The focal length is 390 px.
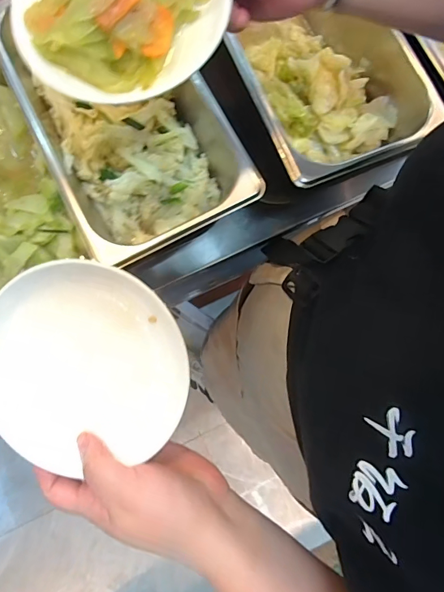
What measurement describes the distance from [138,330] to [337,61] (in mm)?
380

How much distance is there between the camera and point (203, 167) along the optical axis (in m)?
0.42

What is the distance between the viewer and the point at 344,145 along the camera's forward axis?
1.450 ft

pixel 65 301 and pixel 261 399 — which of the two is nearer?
pixel 65 301

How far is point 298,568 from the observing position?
10.80 inches

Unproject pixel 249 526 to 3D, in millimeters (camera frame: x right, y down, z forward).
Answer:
(14, 146, 268)

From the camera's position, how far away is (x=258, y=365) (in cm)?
42.0

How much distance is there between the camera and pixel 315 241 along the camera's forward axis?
375mm

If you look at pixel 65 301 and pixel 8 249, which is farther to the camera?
pixel 8 249

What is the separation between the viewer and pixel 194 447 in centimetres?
127.9

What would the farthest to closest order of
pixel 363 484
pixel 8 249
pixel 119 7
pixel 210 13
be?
pixel 8 249, pixel 210 13, pixel 119 7, pixel 363 484

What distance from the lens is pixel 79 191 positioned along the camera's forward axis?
1.305ft

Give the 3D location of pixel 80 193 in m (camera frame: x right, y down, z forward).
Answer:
(-0.156, -0.113, 0.398)

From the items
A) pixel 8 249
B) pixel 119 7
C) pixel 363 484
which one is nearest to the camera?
pixel 363 484

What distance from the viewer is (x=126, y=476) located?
0.25 m

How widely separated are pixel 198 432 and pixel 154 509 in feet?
3.55

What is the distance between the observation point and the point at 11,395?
0.26m

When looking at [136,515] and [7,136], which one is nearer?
[136,515]

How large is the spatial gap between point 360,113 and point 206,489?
0.41 m

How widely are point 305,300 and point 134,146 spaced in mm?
241

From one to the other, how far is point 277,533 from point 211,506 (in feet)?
0.18

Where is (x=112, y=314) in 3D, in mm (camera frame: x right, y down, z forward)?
(-75, 11, 255)

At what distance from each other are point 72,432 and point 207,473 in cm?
9.8
